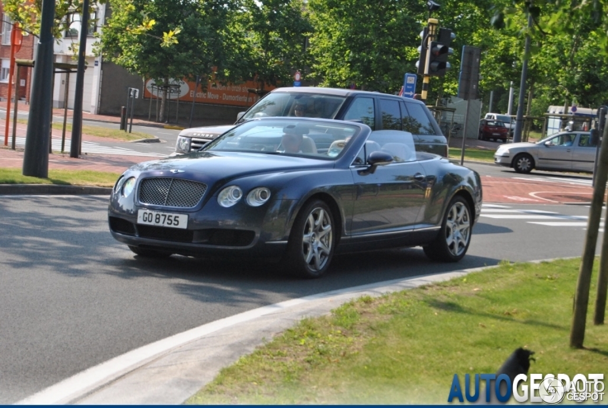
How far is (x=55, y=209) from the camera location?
12180 millimetres

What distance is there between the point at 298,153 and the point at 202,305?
8.54 feet

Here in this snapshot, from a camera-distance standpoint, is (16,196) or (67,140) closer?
(16,196)

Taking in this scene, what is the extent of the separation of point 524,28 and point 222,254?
305 cm

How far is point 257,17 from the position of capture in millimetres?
55969

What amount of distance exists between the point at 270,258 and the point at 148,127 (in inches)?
1558

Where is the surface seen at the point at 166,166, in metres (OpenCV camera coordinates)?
(-1.20, -0.32, 8.35)

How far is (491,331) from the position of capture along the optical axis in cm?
600

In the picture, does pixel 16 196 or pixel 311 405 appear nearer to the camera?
pixel 311 405

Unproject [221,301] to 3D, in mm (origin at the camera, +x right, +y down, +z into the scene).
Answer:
(-620, 732, 7199)

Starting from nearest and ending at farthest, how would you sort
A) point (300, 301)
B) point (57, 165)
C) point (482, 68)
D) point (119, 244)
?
point (300, 301), point (119, 244), point (57, 165), point (482, 68)

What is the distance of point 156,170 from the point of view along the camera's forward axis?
27.3 ft

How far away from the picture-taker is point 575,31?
8125mm

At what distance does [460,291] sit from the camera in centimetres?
769

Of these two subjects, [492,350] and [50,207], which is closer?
[492,350]

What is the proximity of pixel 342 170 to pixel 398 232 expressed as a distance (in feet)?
3.64

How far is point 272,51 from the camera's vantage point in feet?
186

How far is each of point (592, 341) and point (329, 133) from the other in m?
4.21

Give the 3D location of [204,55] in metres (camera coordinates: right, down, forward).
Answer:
(-5.29, -7.95, 51.16)

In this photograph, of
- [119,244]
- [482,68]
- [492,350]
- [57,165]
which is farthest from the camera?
[482,68]

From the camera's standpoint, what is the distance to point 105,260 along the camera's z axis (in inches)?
340

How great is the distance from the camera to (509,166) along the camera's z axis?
3406 centimetres

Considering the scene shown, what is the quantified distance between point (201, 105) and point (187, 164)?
52539mm
